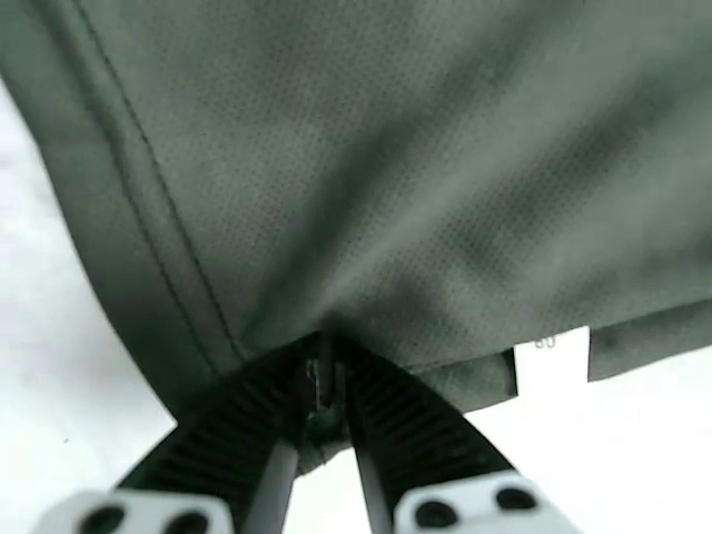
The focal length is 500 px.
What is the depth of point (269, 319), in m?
0.12
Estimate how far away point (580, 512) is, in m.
0.15
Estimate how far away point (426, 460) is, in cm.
8.6
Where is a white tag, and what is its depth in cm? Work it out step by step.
Pixel: (551, 352)
Edges: (517, 369), (588, 358)
Span in pixels = √((588 - 517)² + (369 - 358)²) = 72 px
Real span ≈ 1.8 cm
Depth = focal length · real span / span in pixels = 500 · 1.8 / 72 = 12.5 cm
